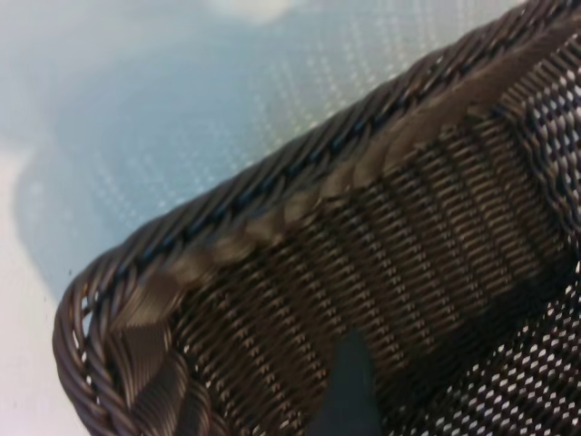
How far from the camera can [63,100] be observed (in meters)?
0.258

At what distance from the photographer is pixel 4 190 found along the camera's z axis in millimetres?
254

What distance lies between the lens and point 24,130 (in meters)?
0.255

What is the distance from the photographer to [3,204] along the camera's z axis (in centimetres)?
25.4

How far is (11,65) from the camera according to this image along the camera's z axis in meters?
0.252
